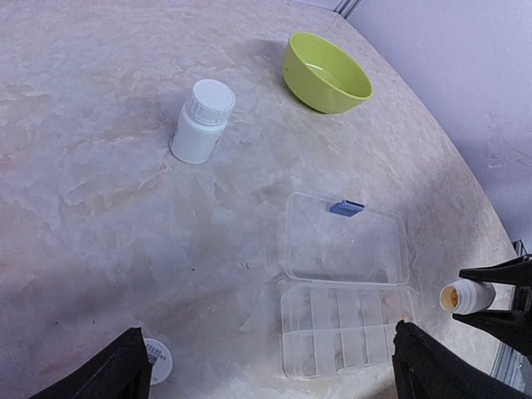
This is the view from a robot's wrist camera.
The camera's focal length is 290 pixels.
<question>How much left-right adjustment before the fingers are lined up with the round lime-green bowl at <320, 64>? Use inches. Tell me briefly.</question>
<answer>Looks like 3 inches to the right.</answer>
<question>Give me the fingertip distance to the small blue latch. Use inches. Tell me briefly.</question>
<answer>7 inches, roughly.</answer>
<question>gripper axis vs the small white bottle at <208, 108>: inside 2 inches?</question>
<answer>no</answer>
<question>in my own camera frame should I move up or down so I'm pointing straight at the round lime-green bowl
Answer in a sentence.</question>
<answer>It's up.</answer>
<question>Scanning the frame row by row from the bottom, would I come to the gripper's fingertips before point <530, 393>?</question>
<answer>No.</answer>
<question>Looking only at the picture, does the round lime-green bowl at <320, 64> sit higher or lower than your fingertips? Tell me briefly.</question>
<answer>In the picture, the round lime-green bowl at <320, 64> appears higher than the fingertips.</answer>
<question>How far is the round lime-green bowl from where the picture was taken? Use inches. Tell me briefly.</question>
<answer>Looks like 14 inches.</answer>
